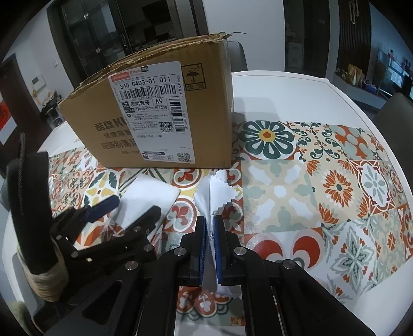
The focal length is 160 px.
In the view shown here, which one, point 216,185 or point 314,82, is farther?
point 314,82

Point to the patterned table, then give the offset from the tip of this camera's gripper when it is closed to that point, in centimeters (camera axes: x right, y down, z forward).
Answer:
[323, 181], offset (14.8, -3.2, 4.0)

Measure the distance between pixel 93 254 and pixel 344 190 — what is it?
0.922ft

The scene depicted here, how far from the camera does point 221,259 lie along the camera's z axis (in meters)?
0.073

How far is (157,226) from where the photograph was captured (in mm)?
172

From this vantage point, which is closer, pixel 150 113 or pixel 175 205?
pixel 150 113

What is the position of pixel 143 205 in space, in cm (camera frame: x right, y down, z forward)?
(-8.1, 3.4, 18.5)

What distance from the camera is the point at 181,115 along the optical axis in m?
0.139

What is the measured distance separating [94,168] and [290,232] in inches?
13.39

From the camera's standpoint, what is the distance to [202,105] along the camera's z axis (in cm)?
12.8

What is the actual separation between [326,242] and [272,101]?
28.3cm

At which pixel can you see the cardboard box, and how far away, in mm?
[160,116], 143 mm

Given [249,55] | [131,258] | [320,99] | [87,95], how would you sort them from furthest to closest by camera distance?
[249,55], [320,99], [87,95], [131,258]

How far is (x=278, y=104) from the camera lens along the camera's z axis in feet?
0.920

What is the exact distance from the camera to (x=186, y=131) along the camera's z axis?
15.6 cm

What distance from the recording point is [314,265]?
0.117 meters

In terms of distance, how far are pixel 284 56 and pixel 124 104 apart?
135.3 centimetres

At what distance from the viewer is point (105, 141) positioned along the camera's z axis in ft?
0.597

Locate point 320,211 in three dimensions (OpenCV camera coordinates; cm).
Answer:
(13.0, 3.9, 14.9)
